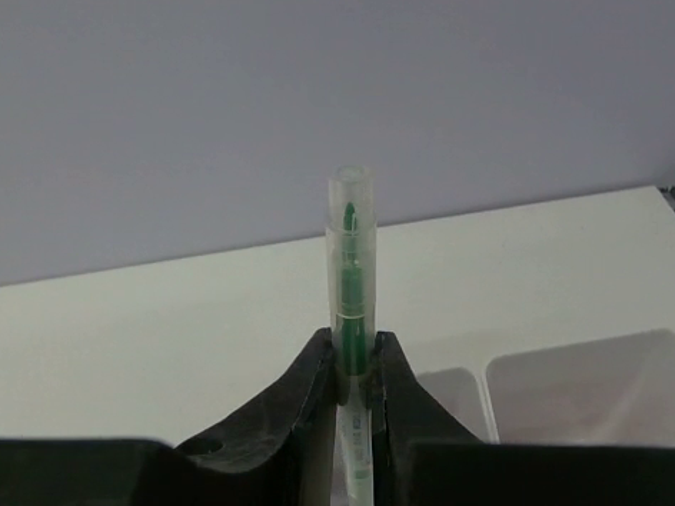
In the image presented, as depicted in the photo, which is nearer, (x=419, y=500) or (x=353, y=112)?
(x=419, y=500)

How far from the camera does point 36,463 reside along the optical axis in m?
0.034

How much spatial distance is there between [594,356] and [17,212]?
0.378 m

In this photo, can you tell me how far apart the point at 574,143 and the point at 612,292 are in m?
0.121

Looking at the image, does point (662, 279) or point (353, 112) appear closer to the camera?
point (353, 112)

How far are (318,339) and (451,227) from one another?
0.347m

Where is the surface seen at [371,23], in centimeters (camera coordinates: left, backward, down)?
(-2.0, -33.5, -13.5)

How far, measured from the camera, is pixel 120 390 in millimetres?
389

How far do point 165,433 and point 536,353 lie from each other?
0.247 meters

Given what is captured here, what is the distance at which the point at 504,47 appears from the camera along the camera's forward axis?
14.15 inches

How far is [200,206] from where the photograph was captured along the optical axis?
42.3 cm

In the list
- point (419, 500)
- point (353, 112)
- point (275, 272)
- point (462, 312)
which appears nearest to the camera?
point (419, 500)

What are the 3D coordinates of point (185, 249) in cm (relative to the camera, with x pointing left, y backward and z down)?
(12.0, -45.5, -0.2)

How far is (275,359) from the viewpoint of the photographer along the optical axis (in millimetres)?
398

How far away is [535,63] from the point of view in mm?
372

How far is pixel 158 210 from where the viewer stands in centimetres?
42.0

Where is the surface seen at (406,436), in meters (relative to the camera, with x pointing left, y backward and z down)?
(-0.010, -0.079, 0.026)

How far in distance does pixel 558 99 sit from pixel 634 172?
129 millimetres

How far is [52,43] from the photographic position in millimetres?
317

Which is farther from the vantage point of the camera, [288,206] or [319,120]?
[288,206]

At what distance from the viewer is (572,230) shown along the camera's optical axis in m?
0.457

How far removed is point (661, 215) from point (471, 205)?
0.165 meters

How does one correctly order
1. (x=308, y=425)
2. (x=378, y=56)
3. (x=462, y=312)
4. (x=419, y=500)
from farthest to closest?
(x=462, y=312)
(x=378, y=56)
(x=308, y=425)
(x=419, y=500)
